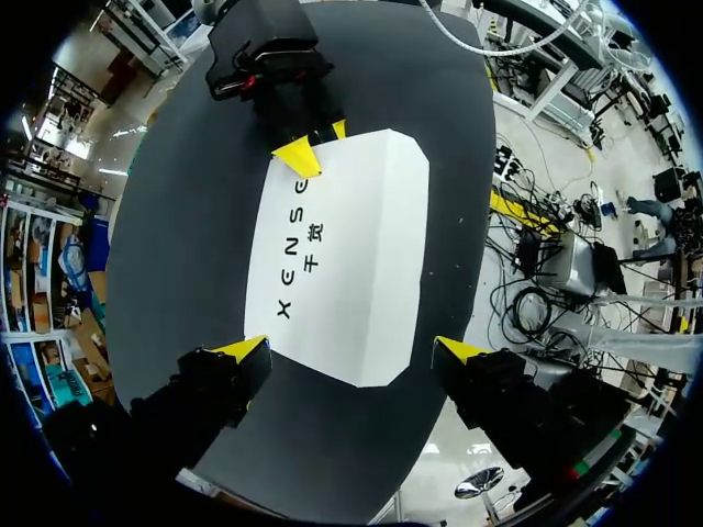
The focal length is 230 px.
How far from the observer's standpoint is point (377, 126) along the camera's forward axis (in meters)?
0.258

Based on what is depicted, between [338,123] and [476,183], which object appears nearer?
[338,123]

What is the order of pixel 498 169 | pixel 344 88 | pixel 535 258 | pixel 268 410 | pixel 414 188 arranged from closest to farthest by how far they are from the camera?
pixel 414 188 → pixel 268 410 → pixel 344 88 → pixel 535 258 → pixel 498 169

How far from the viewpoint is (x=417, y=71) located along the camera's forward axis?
26.2 centimetres

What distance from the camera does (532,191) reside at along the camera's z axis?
0.955 meters

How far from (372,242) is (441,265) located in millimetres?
122

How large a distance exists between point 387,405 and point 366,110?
1.212 ft

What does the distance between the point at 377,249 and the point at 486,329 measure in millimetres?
933

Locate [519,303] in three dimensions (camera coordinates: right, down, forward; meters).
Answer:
(0.724, 0.199, 0.814)

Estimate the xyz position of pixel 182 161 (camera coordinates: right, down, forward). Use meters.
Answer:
(-0.286, -0.162, 0.287)

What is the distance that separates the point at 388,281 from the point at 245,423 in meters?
0.299

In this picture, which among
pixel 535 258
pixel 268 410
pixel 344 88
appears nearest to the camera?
pixel 268 410

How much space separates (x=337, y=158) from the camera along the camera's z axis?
0.576 ft

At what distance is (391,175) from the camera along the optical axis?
0.153 m

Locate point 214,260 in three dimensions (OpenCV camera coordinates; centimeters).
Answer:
(-18.0, 0.3, 26.4)

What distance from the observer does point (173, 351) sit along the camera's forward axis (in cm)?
26.3

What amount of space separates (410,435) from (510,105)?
1705mm

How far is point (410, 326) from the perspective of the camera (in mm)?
161

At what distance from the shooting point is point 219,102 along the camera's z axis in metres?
0.291

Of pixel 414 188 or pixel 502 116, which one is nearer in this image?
pixel 414 188

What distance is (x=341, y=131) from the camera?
0.636 ft

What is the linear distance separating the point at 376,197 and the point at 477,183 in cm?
16.8
